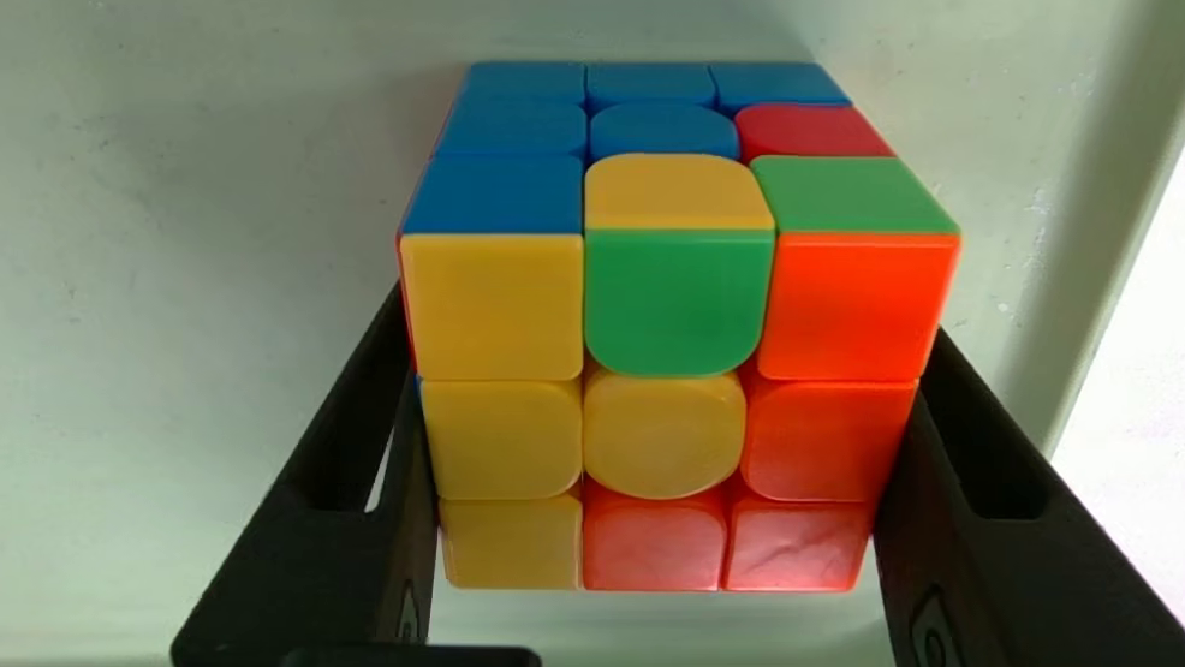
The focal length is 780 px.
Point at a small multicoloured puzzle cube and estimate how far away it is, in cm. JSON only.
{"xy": [677, 242], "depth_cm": 8.1}
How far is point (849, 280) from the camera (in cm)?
8.2
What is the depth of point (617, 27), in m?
0.12
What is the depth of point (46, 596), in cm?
19.5
